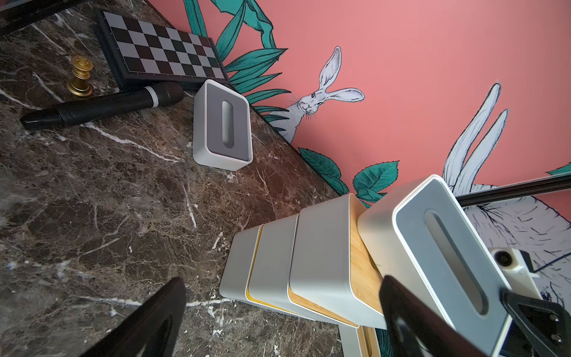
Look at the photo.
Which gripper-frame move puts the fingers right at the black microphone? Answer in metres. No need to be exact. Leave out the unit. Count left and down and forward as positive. [+0.28, -0.03, +0.27]
